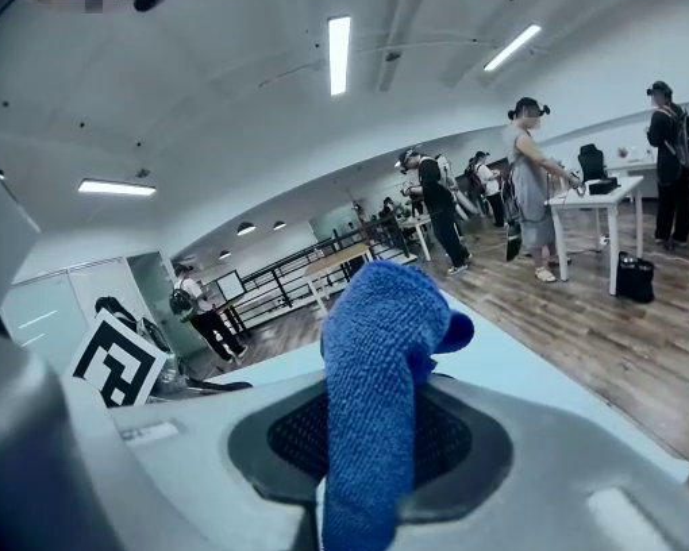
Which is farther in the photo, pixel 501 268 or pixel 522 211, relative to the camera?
pixel 501 268

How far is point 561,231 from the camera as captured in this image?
1057 millimetres

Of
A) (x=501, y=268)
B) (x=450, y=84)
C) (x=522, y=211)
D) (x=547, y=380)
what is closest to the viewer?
(x=547, y=380)

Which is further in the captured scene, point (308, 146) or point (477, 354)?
point (308, 146)

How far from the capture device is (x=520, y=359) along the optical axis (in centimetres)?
28.4

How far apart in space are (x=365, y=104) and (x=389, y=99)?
49.0 centimetres

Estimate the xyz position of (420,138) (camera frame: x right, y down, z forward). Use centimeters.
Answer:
(136.2, -259.2, 319.6)

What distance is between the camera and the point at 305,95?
269.4 centimetres

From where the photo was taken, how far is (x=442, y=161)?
6.579 feet

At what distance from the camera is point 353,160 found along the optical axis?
3.294 m

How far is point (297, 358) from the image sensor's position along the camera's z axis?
2.301 ft

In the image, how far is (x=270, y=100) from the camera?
2.582 metres

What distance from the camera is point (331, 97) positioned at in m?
2.952

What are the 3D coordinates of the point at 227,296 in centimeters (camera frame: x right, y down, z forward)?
(-193.8, 34.8, 322.3)

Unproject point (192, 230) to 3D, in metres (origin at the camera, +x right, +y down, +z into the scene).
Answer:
(-2.958, -0.838, 3.527)

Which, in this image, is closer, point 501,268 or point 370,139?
point 501,268

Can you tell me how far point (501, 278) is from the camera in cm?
175.1

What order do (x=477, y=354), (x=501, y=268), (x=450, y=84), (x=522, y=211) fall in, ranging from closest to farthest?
(x=477, y=354) < (x=522, y=211) < (x=501, y=268) < (x=450, y=84)

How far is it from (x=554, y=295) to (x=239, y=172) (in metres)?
4.606

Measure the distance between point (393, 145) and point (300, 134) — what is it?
1672 millimetres

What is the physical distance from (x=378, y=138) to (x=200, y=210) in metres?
3.540

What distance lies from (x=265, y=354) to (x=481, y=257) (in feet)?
10.914

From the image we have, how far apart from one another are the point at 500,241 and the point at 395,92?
10.955 feet
